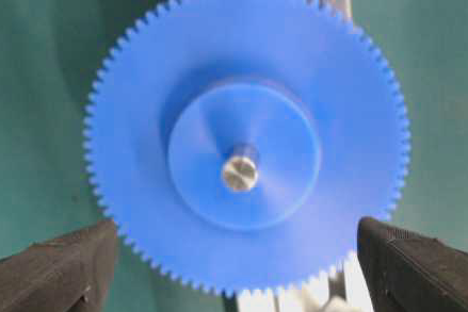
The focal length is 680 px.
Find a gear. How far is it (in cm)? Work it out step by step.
Pixel: (247, 132)
Edges: (159, 6), (331, 265)
Apparent size = sqrt((331 - 159)^2 + (265 - 6)^2) = 311 px
Real size ≈ 12.1 cm
Distance from the camera = focal length * real size / apparent size = 680 * 12.1 / 311 = 26.5 cm
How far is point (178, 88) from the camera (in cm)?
25.4
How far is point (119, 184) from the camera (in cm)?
27.1
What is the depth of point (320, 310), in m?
0.306
